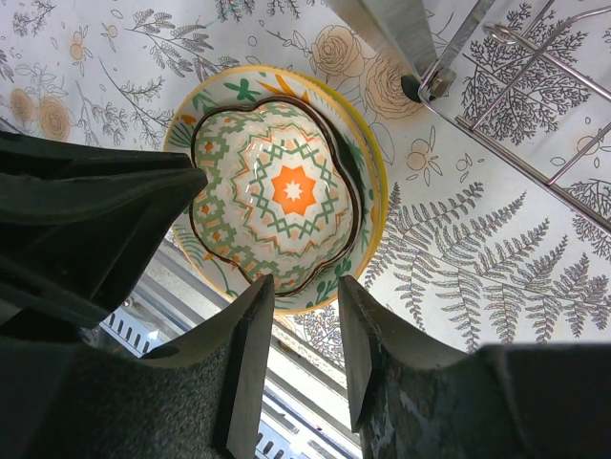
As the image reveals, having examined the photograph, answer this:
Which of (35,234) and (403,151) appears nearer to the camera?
(35,234)

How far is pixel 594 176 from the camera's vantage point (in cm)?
18.3

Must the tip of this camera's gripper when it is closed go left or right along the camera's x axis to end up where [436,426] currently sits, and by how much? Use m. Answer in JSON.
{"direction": "right", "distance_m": 0.016}

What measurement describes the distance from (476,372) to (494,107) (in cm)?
19.3

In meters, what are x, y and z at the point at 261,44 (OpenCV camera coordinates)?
(-0.030, -0.118, 0.232)

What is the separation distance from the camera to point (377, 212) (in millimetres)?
160

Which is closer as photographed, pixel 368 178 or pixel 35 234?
pixel 35 234

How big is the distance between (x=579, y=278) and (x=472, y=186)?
74mm

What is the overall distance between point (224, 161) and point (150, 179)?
0.059m

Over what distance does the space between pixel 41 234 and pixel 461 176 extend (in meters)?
0.195

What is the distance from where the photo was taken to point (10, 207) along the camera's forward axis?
0.320ft

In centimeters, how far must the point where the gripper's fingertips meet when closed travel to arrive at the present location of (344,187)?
6.4

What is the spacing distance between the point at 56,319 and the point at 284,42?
190 mm

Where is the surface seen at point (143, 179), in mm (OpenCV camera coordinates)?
(-69, -23, 155)

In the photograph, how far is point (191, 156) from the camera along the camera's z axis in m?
0.202

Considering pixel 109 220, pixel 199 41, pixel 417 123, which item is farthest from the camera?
pixel 199 41

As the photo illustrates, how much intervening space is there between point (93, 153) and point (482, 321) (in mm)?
221

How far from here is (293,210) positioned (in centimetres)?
21.5

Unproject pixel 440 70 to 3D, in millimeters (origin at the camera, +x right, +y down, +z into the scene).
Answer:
(70, -87, 197)

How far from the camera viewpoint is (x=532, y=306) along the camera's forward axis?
0.688ft

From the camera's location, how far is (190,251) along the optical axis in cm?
21.1

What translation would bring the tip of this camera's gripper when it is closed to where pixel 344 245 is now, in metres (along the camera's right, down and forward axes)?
(0.018, -0.013, 0.033)

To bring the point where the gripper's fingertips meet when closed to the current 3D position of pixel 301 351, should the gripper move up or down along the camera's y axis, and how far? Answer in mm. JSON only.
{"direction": "down", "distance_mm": 69}

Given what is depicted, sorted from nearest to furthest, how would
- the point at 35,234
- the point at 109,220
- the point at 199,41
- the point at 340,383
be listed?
the point at 35,234 → the point at 109,220 → the point at 199,41 → the point at 340,383

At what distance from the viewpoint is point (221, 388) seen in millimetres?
62

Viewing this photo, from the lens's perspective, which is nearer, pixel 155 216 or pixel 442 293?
pixel 155 216

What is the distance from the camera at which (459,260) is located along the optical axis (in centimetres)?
21.9
